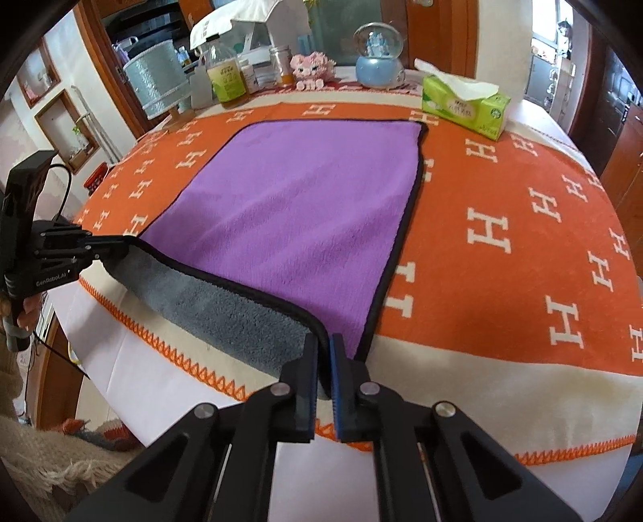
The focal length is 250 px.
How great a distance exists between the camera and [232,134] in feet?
1.17

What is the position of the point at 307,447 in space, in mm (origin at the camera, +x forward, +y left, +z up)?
(133, 10, -113)

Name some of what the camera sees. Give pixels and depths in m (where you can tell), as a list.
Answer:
- tissue box [466, 109]: 0.246 m
- snow globe [378, 56]

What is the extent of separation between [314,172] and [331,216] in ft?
0.23

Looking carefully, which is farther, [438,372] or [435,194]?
[435,194]

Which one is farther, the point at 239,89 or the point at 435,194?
the point at 239,89

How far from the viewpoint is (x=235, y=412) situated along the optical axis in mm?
70

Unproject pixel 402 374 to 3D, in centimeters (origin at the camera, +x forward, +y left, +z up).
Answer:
(14.7, -5.3, -6.5)

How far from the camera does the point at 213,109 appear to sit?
0.47 metres

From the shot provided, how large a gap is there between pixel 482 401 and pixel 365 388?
0.380 ft

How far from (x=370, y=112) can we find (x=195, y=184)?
0.29m

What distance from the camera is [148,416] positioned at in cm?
15.2

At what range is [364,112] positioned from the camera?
1.068 feet

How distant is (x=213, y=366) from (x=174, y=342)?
4.9cm

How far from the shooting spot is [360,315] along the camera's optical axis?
0.17 m

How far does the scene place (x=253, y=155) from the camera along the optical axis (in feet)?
0.96

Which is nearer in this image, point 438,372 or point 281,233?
point 438,372

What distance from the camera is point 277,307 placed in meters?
0.16
